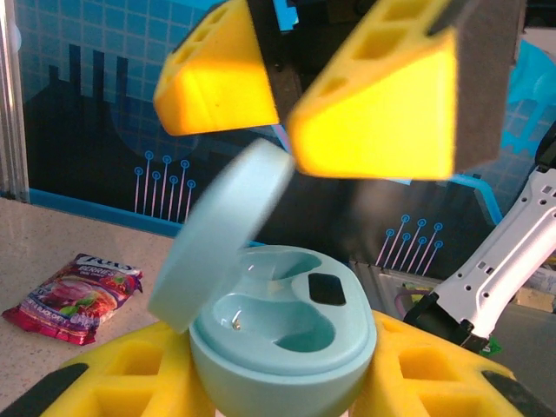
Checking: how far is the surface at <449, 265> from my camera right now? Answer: 28.8 in
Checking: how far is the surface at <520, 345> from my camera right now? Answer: 23.6 in
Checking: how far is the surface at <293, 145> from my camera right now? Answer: 3.1 in
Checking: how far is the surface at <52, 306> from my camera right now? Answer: 16.0 in
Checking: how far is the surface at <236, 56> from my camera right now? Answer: 5.6 in
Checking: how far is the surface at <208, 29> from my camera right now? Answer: 5.6 in
